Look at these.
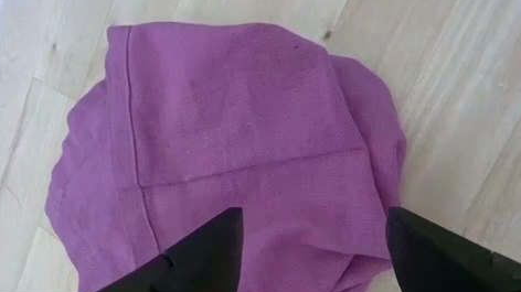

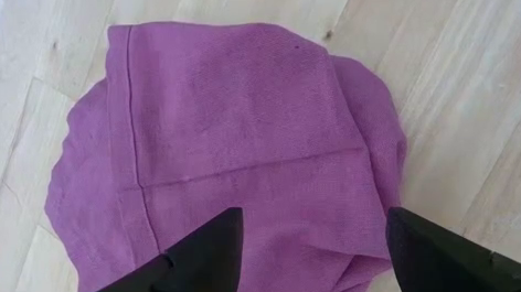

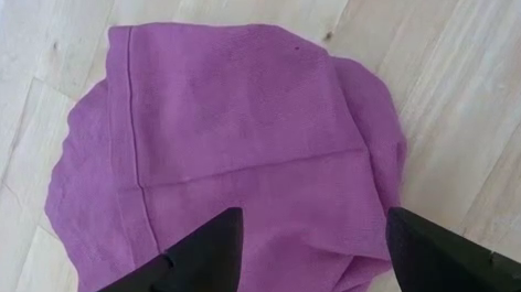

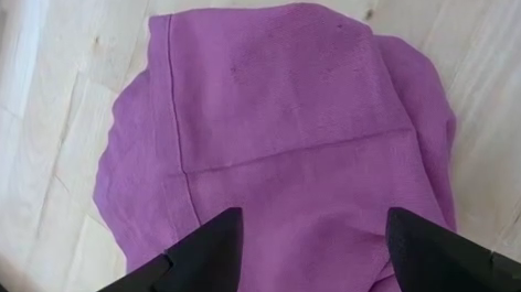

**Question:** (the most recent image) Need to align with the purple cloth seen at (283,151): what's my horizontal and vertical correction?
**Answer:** left: 0.012 m / up: 0.004 m

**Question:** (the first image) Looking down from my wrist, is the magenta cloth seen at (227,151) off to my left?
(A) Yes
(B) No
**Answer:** (A) Yes

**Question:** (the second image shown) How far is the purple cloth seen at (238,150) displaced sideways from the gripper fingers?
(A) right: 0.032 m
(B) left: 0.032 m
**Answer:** (B) left: 0.032 m

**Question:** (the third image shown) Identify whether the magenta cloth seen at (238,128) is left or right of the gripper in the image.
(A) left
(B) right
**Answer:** (A) left

